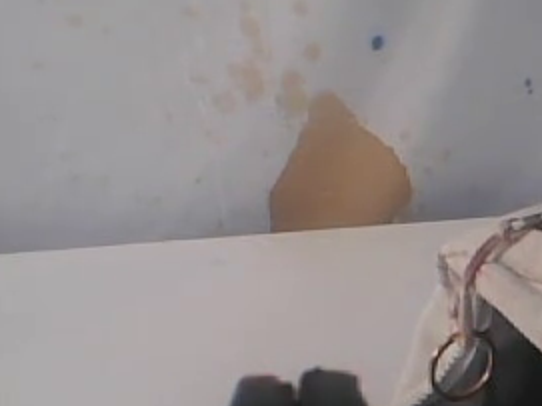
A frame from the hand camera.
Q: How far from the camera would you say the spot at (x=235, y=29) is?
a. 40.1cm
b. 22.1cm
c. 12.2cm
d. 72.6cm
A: d
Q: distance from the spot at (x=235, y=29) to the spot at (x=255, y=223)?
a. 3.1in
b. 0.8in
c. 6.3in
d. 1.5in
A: c
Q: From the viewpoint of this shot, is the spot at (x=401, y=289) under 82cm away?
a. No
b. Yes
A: b
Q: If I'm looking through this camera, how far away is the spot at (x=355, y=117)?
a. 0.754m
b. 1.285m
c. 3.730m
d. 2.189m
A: a
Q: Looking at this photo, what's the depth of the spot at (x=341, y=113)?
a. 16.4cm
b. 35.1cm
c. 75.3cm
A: c
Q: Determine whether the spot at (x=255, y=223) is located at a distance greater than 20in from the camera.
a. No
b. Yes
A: b
